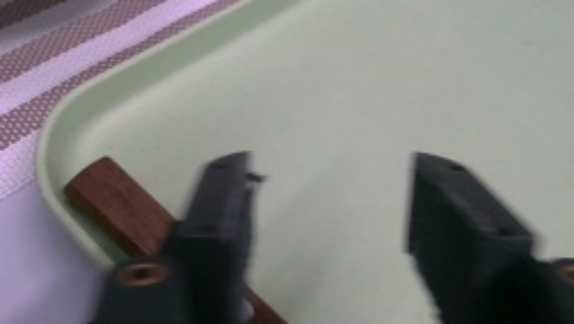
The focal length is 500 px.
Q1. Depth to the handle near [147, 231], please.
a. 64 mm
b. 30 mm
c. 137 mm
d. 14 mm
A1. c

Q2. Quick one: depth of pixel [26, 55]?
a. 177 mm
b. 93 mm
A2. a

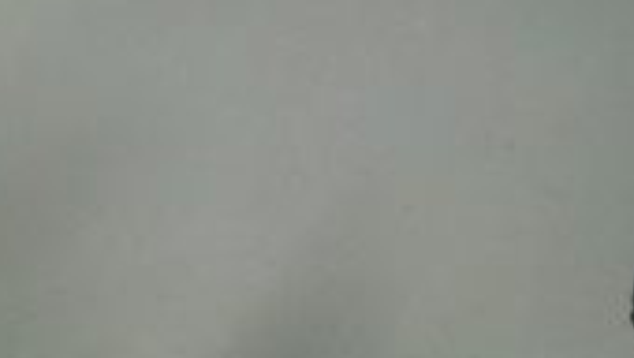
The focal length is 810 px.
Q3. Depth to the tray near [315, 132], please.
a. 108 mm
b. 198 mm
c. 59 mm
A3. b

Q4. Quick one: depth of pixel [281, 203]?
a. 731 mm
b. 365 mm
c. 1468 mm
d. 182 mm
A4. d

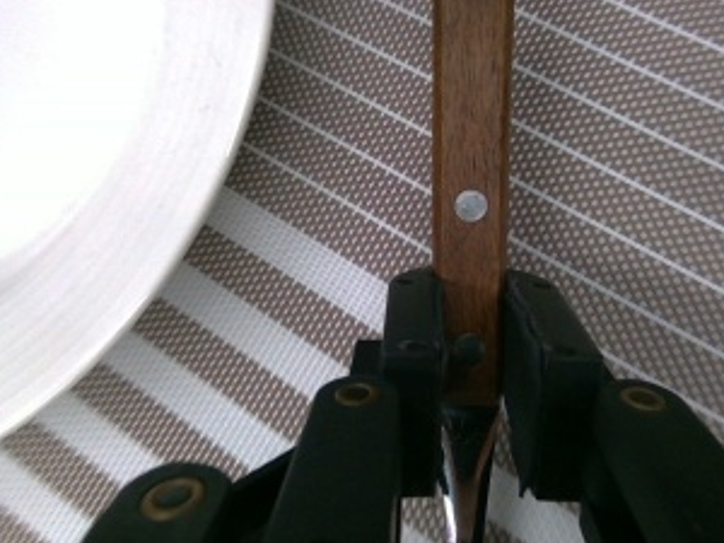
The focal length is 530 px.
Q5. Depth to the fork near [469, 165], please.
a. 8 mm
b. 85 mm
c. 18 mm
d. 39 mm
A5. b

Q6. Quick one: depth of pixel [225, 346]?
a. 143 mm
b. 314 mm
A6. a

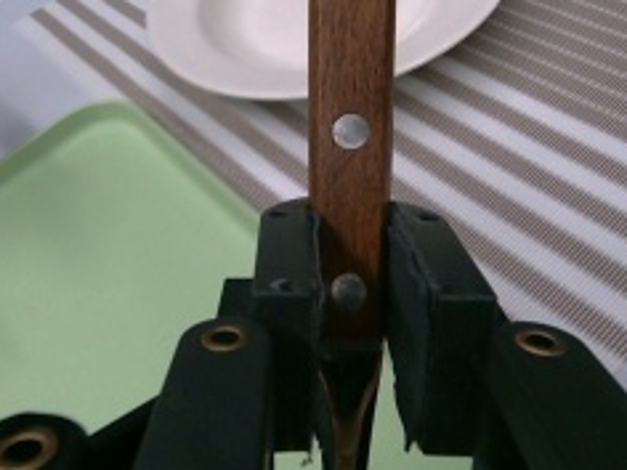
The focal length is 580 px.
Q7. Depth to pixel [543, 221], please.
a. 874 mm
b. 469 mm
c. 252 mm
A7. c

Q8. Quick one: depth of pixel [75, 224]?
a. 753 mm
b. 474 mm
c. 298 mm
A8. c

